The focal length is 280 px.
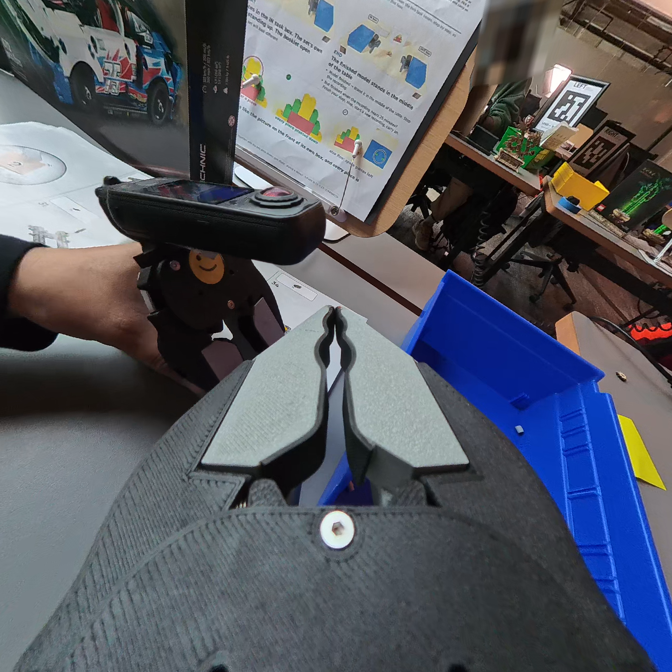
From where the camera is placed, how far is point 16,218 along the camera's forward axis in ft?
0.915

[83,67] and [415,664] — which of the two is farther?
[83,67]

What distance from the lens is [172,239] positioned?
146 millimetres

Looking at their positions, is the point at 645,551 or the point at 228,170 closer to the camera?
the point at 645,551

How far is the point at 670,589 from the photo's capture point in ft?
0.759

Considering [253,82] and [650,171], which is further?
[650,171]

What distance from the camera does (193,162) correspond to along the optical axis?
331mm

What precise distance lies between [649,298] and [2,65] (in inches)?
86.06

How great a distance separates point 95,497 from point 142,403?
0.218ft

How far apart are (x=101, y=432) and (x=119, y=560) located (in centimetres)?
21.0

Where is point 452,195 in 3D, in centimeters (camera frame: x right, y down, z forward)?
(73.2, -87.9, 176.8)

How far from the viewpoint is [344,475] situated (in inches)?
6.98

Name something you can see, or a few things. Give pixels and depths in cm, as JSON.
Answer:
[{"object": "blue bin", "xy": [545, 400], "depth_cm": 36.0}]

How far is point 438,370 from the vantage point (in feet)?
1.238

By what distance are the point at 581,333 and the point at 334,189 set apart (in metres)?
0.437

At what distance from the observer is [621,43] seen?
4110 millimetres

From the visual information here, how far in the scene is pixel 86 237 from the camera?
290mm

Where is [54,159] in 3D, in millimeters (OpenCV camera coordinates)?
(-350, -219, 350)
